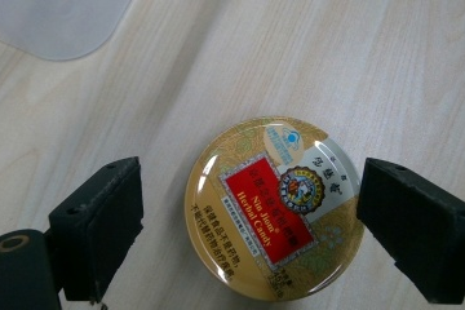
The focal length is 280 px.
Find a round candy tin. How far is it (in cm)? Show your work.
Location: (277, 229)
Edges: (185, 216), (355, 202)
Size in the image = √((355 - 185)² + (216 - 202)²) = 171 px
True size ≈ 6.6 cm
Depth = focal length × true size / size in the image = 280 × 6.6 / 171 = 10.8 cm
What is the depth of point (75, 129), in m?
0.134
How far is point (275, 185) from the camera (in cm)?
10.9
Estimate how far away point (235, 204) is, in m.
0.108
